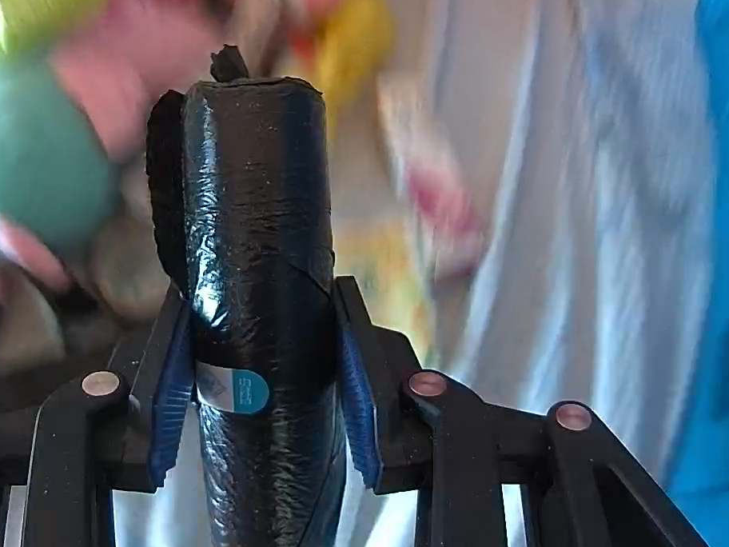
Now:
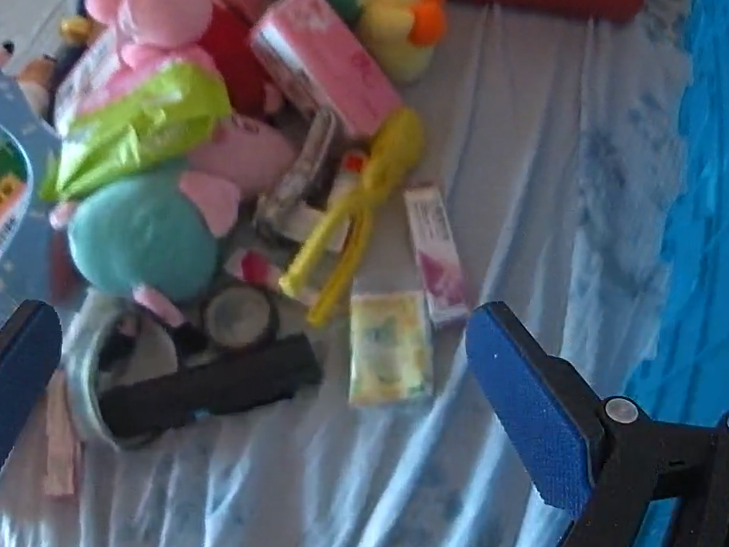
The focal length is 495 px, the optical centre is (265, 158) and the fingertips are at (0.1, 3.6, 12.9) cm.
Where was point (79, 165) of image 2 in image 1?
out of view
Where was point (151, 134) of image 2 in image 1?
[22, 8]
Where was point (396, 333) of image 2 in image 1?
[382, 285]
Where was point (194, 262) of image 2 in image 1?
[79, 187]
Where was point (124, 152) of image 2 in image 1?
out of view
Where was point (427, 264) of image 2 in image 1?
[417, 189]
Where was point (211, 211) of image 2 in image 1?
[103, 117]
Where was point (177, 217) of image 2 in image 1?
[55, 126]
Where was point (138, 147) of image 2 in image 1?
[4, 28]
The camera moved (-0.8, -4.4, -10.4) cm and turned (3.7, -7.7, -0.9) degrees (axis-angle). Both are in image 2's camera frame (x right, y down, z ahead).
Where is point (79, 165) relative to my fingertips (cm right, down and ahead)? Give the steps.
Match in image 1: out of view, so can't triangulate
Depth by eye ≈ 34.1 cm
Right of the camera ≈ -13.5 cm
Down from the camera ≈ 0.5 cm
From the fingertips = (right, down, depth) − fingertips = (-13.5, 0.5, 34.1) − (0.1, 3.6, 12.9) = (-13.6, -3.1, 21.2) cm
Between the fingers? no
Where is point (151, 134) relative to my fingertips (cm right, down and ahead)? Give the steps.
Match in image 1: (22, 8)
Lens distortion: too large to triangulate
Depth by eye ≈ 31.3 cm
Right of the camera ≈ -7.4 cm
Down from the camera ≈ -1.5 cm
From the fingertips = (right, down, depth) − fingertips = (-7.4, -1.5, 31.3) − (0.1, 3.6, 12.9) = (-7.5, -5.1, 18.4) cm
Between the fingers? no
